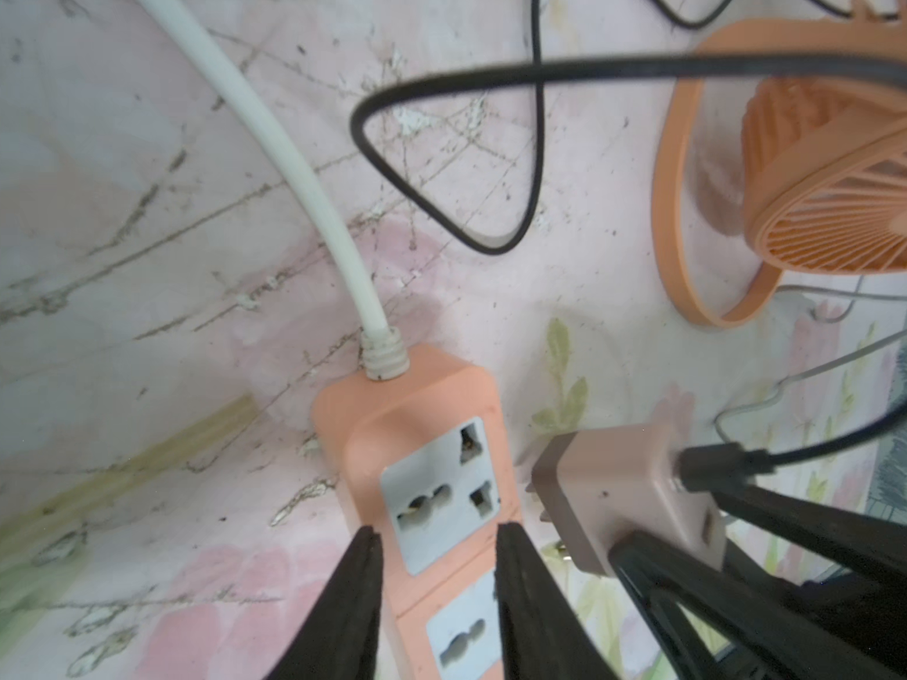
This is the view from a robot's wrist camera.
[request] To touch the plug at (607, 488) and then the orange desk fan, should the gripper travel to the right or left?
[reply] right
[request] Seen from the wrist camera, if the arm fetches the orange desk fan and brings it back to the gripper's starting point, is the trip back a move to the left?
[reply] yes
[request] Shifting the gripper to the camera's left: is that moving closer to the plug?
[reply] no
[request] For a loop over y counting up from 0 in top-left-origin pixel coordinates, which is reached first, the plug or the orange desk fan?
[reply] the orange desk fan
